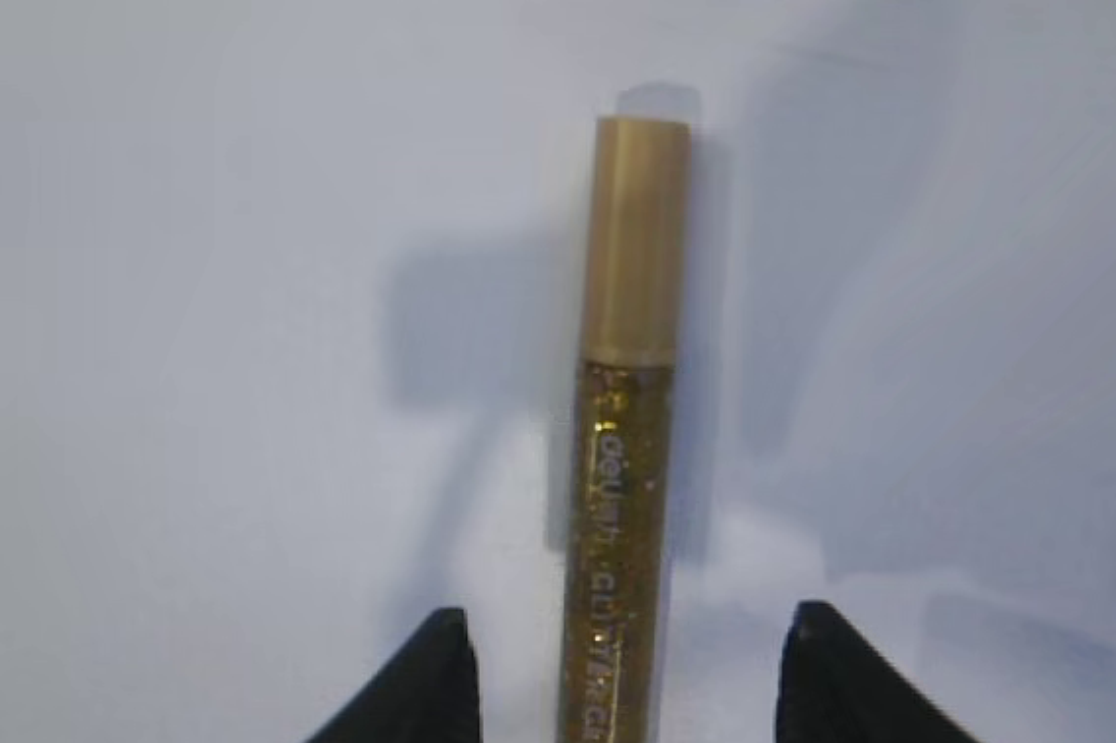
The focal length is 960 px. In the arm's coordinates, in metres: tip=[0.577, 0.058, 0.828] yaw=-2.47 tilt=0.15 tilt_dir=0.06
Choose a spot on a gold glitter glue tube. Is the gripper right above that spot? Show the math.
Gold glitter glue tube: pixel (619, 588)
Going straight down, the gripper lands at: (635, 573)
Error right in the image ≈ -0.002 m
Error up in the image ≈ -0.002 m
Image right, in the arm's axes = (cos(yaw), sin(yaw)) = (cos(-2.47), sin(-2.47)) = (-0.783, -0.622)
Image up, in the arm's axes = (-sin(yaw), cos(yaw)) = (0.622, -0.783)
Move = error right * image right + error up * image up = -0.002 * (-0.783, -0.622) + (-0.002) * (0.622, -0.783) = (0.000, 0.003) m
New position = tip + move = (0.577, 0.058) + (0.000, 0.003) = (0.577, 0.061) m
Distance to move = sqrt(0.000^2 + 0.003^2) = 0.003 m
Lined up (within 0.02 m)? 0.003 < 0.02, so yes
